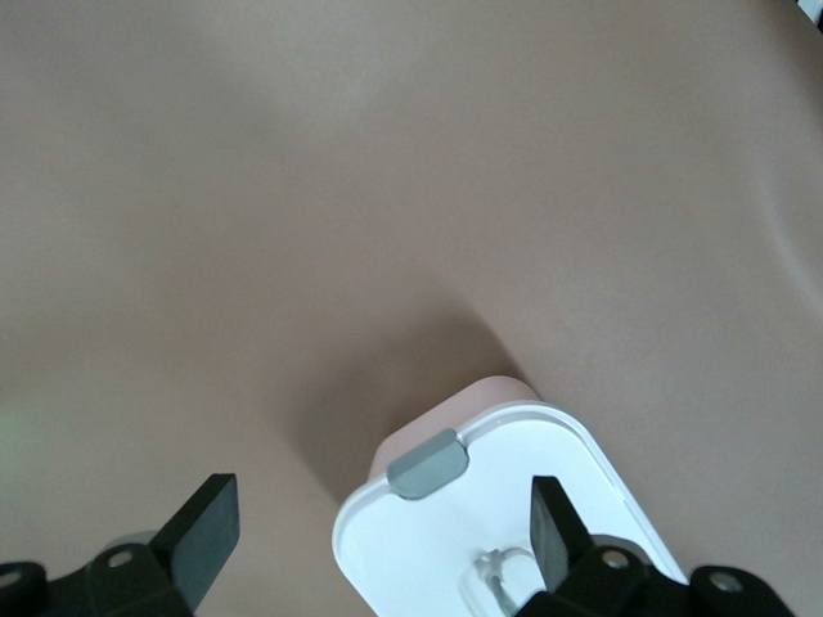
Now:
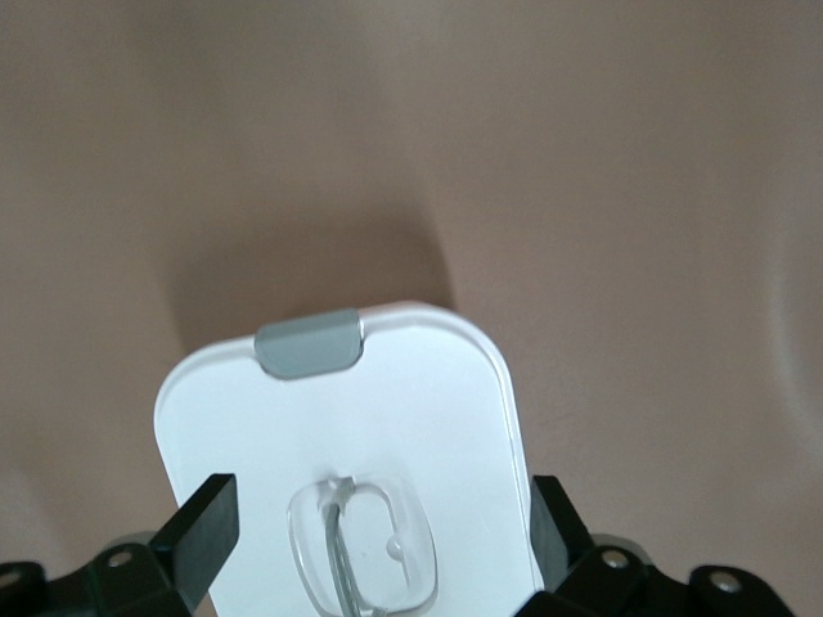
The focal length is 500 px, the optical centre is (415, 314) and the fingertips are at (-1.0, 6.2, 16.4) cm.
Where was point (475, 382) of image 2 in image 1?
[563, 448]
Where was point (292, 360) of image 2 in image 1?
[421, 484]
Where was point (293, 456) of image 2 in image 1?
[448, 550]
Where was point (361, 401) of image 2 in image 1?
[483, 492]
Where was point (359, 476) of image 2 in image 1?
[503, 546]
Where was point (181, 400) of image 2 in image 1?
[352, 541]
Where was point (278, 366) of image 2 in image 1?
[413, 492]
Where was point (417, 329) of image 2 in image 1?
[503, 426]
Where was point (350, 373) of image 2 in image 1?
[466, 475]
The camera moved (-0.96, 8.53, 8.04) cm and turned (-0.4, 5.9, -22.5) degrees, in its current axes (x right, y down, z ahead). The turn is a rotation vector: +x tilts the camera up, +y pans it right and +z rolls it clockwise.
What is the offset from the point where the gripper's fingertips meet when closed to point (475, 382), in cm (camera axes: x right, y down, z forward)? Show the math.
Same point in image 1: (563, 448)
Lens distortion: small
Corrected for the turn = (563, 448) rotated by (0.4, -5.9, 22.5) degrees = (450, 477)
Disparity in y = 477 - 382 = 95 px
Pixels from centre = 477 - 314 = 163 px
Depth = (focal length * move down - pixels from centre * move ahead) / disparity = (500 * 8.53 - 163 * 8.04) / 95 = (4265 - 1310.52) / 95 = 2954.48 / 95 = 31.1 cm
Right of the camera = (x - centre x) * depth / focal length = (475 - 415) * 31.1 / 500 = 3.7 cm
Down from the camera = (y - centre y) * depth / focal length = (382 - 314) * 31.1 / 500 = 4.2 cm
From the fingertips = (right, down, depth) - fingertips = (3.7, 4.2, 31.1) - (-1.0, 6.2, 16.4) = (4.7, -2.0, 14.7) cm
Between the fingers? no
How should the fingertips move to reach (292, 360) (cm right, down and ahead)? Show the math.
Same point in image 1: (421, 484)
Lens distortion: small
Corrected for the turn = (421, 484) rotated by (0.4, -5.9, 22.5) degrees = (305, 461)
Disparity in y = 461 - 360 = 101 px
Pixels from centre = 461 - 314 = 147 px
Depth = (focal length * move down - pixels from centre * move ahead) / disparity = (500 * 8.53 - 147 * 8.04) / 101 = (4265 - 1181.88) / 101 = 3083.12 / 101 = 30.5 cm
Right of the camera = (x - centre x) * depth / focal length = (292 - 415) * 30.5 / 500 = -7.5 cm
Down from the camera = (y - centre y) * depth / focal length = (360 - 314) * 30.5 / 500 = 2.8 cm
From the fingertips = (right, down, depth) - fingertips = (-7.5, 2.8, 30.5) - (-1.0, 6.2, 16.4) = (-6.5, -3.4, 14.1) cm
Between the fingers? no
